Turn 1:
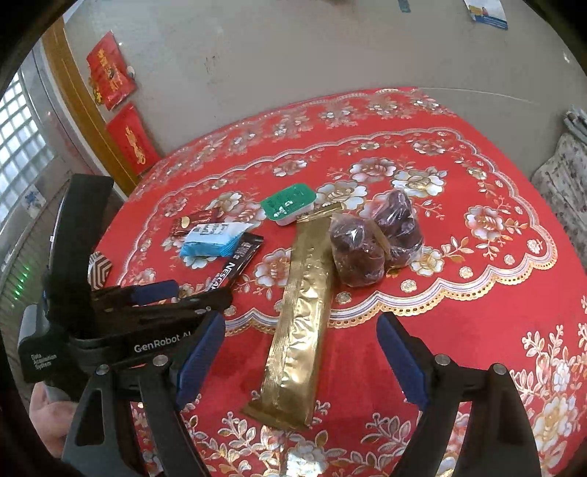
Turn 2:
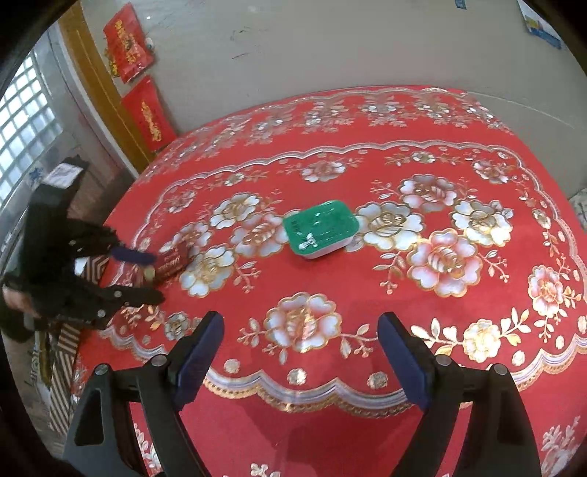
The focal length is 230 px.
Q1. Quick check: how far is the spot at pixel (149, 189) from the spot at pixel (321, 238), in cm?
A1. 40.5 cm

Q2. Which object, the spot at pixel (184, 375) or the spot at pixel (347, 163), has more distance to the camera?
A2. the spot at pixel (347, 163)

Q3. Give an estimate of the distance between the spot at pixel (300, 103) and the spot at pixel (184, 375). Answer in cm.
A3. 50.8 cm

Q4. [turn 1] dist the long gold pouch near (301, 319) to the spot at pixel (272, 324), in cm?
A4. 4.4 cm

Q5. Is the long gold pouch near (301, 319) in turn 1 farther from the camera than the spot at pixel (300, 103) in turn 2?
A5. no

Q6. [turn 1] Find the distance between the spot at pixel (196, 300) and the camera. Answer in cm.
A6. 14.4 cm

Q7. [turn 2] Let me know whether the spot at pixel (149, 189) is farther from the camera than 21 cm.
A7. yes

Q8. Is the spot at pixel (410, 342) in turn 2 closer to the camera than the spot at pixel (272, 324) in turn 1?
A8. yes

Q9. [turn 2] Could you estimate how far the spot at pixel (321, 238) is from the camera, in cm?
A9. 16.1 cm

